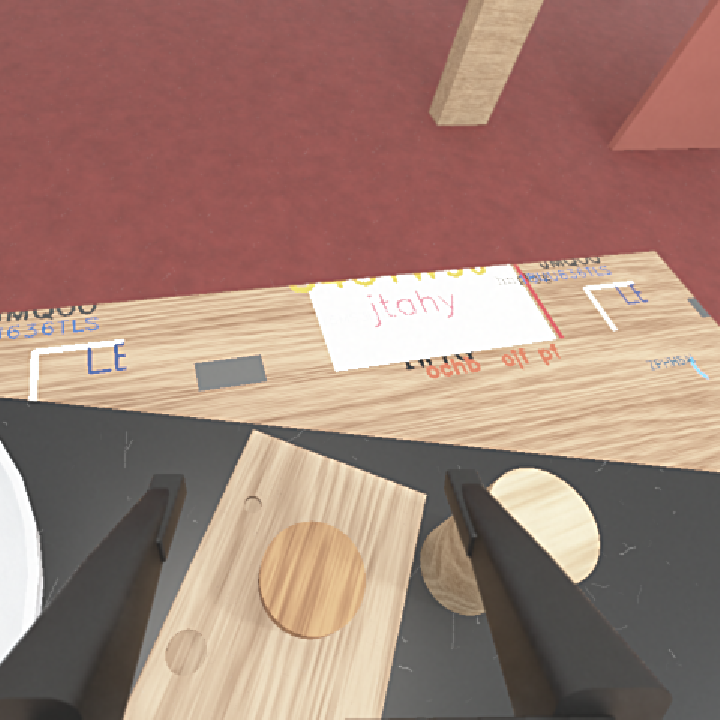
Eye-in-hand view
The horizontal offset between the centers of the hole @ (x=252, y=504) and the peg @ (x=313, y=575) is 4.4 centimeters.
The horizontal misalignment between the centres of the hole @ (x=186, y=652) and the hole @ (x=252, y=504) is 6.7 centimeters.
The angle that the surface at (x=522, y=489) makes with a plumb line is 90 deg.
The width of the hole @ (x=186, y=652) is 1.7 centimeters.
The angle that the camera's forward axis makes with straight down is 37 deg.
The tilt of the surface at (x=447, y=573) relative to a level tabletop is 90 deg.
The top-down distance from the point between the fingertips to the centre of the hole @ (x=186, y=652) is 5.8 centimeters.
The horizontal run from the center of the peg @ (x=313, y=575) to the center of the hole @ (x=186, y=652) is 5.9 centimeters.
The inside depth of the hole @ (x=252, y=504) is 0.4 centimeters.
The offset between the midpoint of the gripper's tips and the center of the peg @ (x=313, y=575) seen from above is 1.7 centimeters.
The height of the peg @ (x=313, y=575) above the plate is 1.2 centimeters.
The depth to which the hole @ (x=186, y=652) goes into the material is 0.3 centimeters.
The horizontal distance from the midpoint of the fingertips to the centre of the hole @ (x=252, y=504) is 2.7 centimeters.
